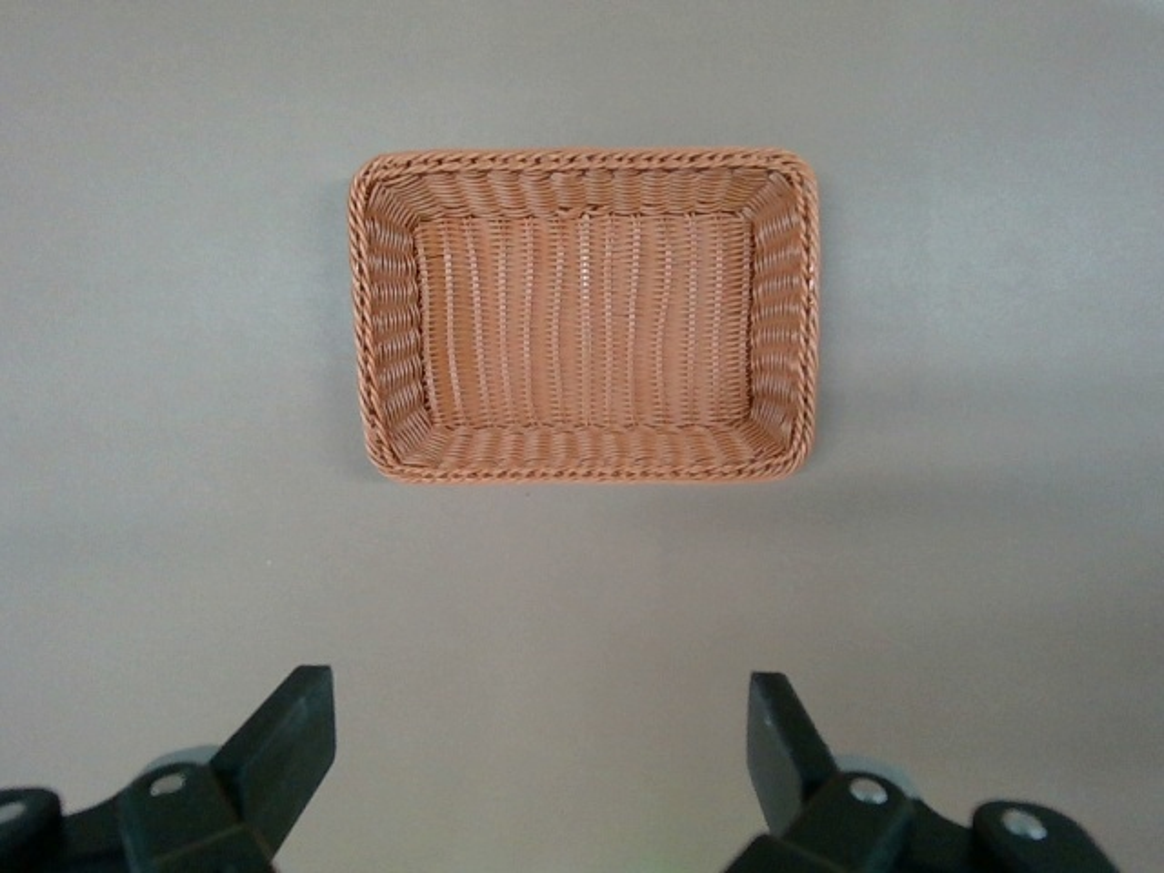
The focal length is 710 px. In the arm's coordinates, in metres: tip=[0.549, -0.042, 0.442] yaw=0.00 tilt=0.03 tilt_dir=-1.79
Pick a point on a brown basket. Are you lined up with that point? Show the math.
Brown basket: at (582, 166)
Where the gripper would land: (578, 461)
Offset right in the picture: about 0.008 m
Offset up in the picture: about 0.221 m
Picture right, in the arm's axes = (cos(yaw), sin(yaw)) = (cos(0.00), sin(0.00)) = (1.000, 0.000)
Picture up, in the arm's axes = (-sin(yaw), cos(yaw)) = (0.000, 1.000)
Move = offset right * picture right + offset up * picture up = 0.008 * (1.000, 0.000) + 0.221 * (0.000, 1.000) = (0.008, 0.221) m
Target = tip + move = (0.549, -0.042) + (0.008, 0.221) = (0.557, 0.179) m
Length of the move = sqrt(0.008^2 + 0.221^2) = 0.221 m
Lined up (within 0.02 m)? 0.221 >= 0.02, so no
